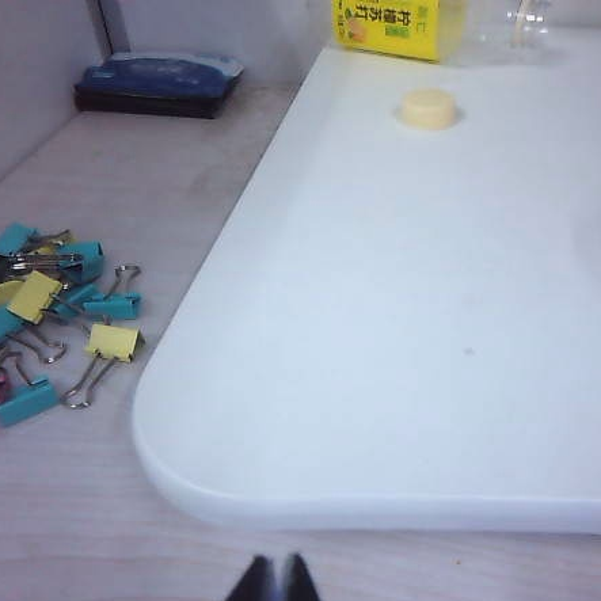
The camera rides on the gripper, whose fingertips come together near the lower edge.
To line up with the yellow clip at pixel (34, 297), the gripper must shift left.
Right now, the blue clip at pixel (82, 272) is 30.3 cm from the gripper tips.
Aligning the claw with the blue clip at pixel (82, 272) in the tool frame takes 14.3 cm left and 6.5 cm down.
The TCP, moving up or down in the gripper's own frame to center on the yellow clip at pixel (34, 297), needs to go 6.7 cm down.
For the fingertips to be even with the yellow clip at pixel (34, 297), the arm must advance 23.0 cm.
